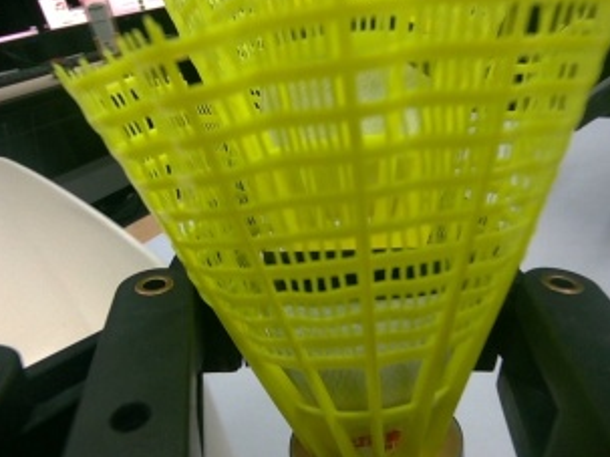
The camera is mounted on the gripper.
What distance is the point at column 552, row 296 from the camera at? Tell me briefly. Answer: Approximately 7.5 cm.
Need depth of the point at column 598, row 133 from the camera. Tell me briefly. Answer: Somewhere near 50.0 cm.
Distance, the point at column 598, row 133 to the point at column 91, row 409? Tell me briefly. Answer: Roughly 59.0 cm.
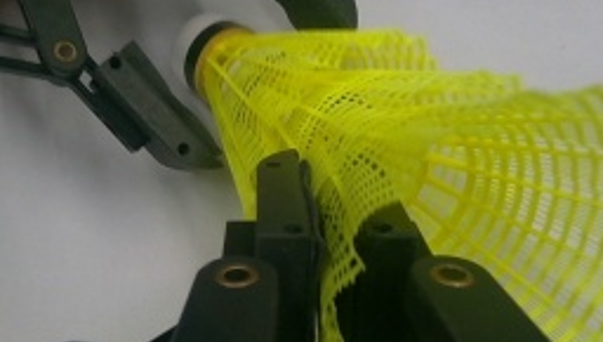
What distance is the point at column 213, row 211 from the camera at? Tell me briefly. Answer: Approximately 14.9 cm.
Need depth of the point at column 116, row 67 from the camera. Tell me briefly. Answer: Somewhere near 12.7 cm.
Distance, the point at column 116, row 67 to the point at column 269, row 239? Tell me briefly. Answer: Roughly 7.6 cm.
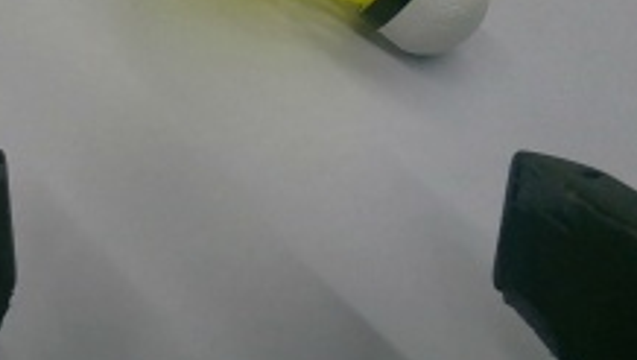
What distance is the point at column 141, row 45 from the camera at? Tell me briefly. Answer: Approximately 14.3 cm.
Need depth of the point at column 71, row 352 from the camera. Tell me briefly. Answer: Somewhere near 10.6 cm.
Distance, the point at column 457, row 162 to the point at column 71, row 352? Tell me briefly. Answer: Roughly 9.2 cm.
